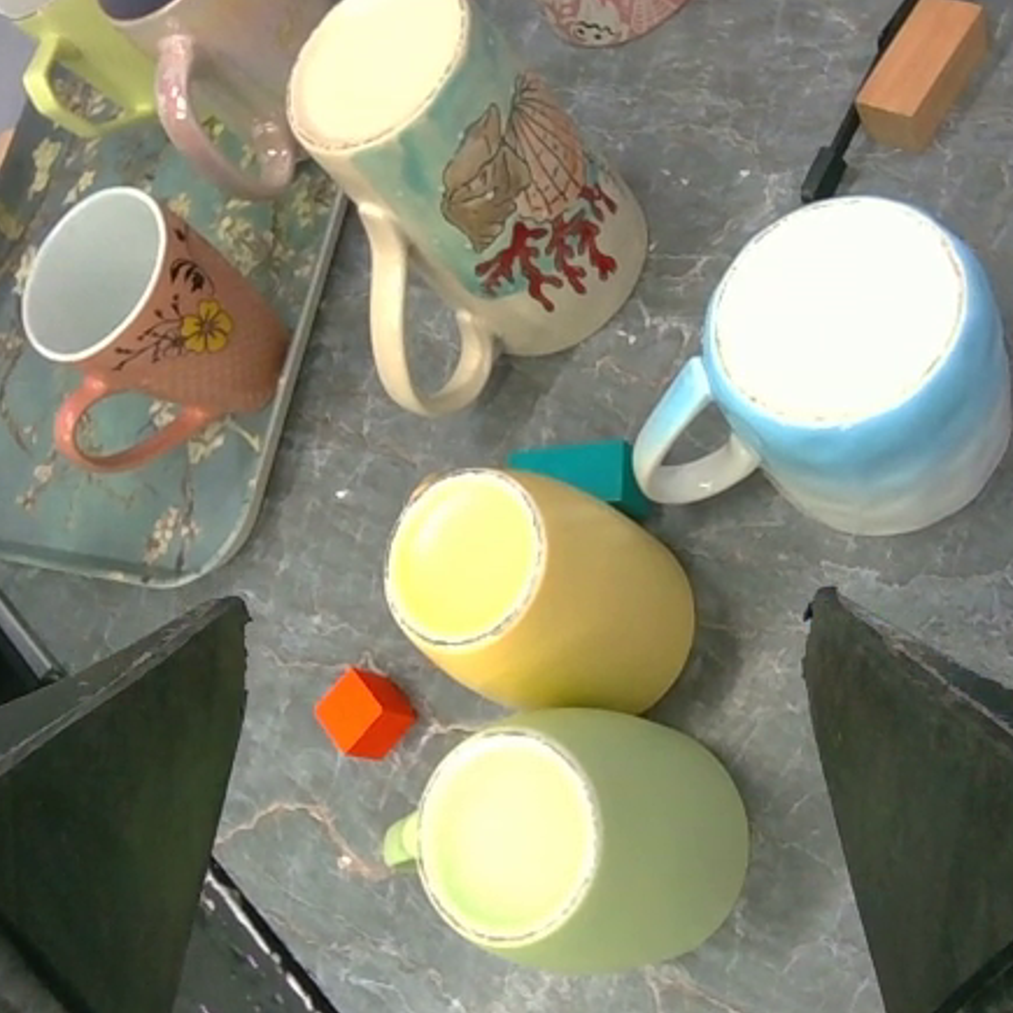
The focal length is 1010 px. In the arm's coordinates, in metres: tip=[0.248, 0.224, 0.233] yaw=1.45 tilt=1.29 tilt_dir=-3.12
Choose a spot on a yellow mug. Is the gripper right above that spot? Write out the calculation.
Yellow mug: pixel (536, 592)
Going straight down, the gripper lands at: (823, 770)
Gap right in the image ~ -0.057 m
Gap up in the image ~ 0.043 m
Image right, in the arm's axes = (cos(yaw), sin(yaw)) = (cos(1.45), sin(1.45)) = (0.121, 0.993)
Image up, in the arm's axes = (-sin(yaw), cos(yaw)) = (-0.993, 0.121)
Move = gap right * image right + gap up * image up = -0.057 * (0.121, 0.993) + 0.043 * (-0.993, 0.121) = (-0.050, -0.051) m
New position = tip + move = (0.248, 0.224) + (-0.050, -0.051) = (0.198, 0.173) m
Distance to move = sqrt((-0.050)**2 + (-0.051)**2) = 0.071 m
Lined up (within 0.02 m)? 0.071 >= 0.02, so no
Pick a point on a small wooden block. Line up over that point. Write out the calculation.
Small wooden block: pixel (364, 711)
Going straight down, the gripper lands at: (823, 770)
Gap right in the image ~ -0.170 m
Gap up in the image ~ 0.029 m
Image right, in the arm's axes = (cos(yaw), sin(yaw)) = (cos(1.45), sin(1.45)) = (0.121, 0.993)
Image up, in the arm's axes = (-sin(yaw), cos(yaw)) = (-0.993, 0.121)
Move = gap right * image right + gap up * image up = -0.170 * (0.121, 0.993) + 0.029 * (-0.993, 0.121) = (-0.049, -0.165) m
New position = tip + move = (0.248, 0.224) + (-0.049, -0.165) = (0.199, 0.059) m
Distance to move = sqrt((-0.049)**2 + (-0.165)**2) = 0.172 m
Lined up already (within 0.02 m)? 0.172 >= 0.02, so no
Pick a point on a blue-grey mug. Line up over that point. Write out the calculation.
Blue-grey mug: pixel (851, 362)
Going straight down, the gripper lands at: (823, 770)
Gap right in the image ~ 0.036 m
Gap up in the image ~ 0.100 m
Image right, in the arm's axes = (cos(yaw), sin(yaw)) = (cos(1.45), sin(1.45)) = (0.121, 0.993)
Image up, in the arm's axes = (-sin(yaw), cos(yaw)) = (-0.993, 0.121)
Move = gap right * image right + gap up * image up = 0.036 * (0.121, 0.993) + 0.100 * (-0.993, 0.121) = (-0.095, 0.048) m
New position = tip + move = (0.248, 0.224) + (-0.095, 0.048) = (0.153, 0.272) m
Distance to move = sqrt((-0.095)**2 + 0.048**2) = 0.106 m
Lined up already (within 0.02 m)? 0.106 >= 0.02, so no
